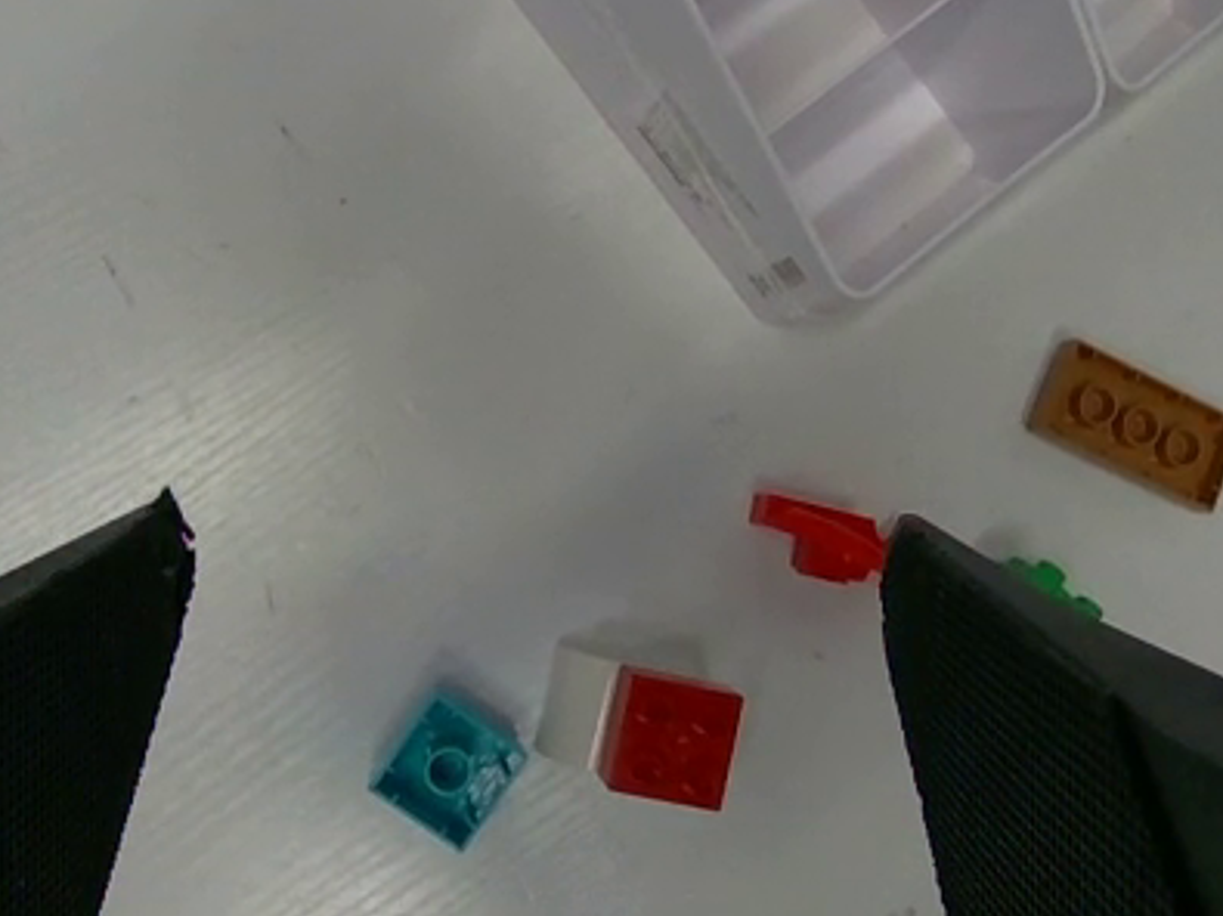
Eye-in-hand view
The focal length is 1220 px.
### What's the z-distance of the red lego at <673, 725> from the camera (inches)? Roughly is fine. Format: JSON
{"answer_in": 13}

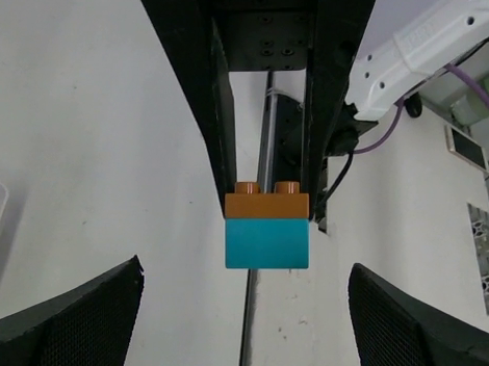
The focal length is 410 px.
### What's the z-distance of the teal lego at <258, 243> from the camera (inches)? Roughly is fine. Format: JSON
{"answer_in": 6}

